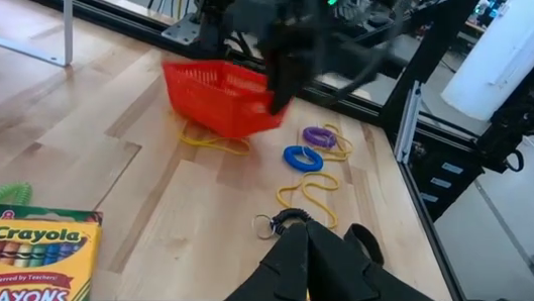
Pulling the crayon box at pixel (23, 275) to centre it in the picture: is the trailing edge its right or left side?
Left
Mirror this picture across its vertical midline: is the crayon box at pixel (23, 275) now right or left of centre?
Right
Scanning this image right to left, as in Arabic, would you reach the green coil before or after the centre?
After
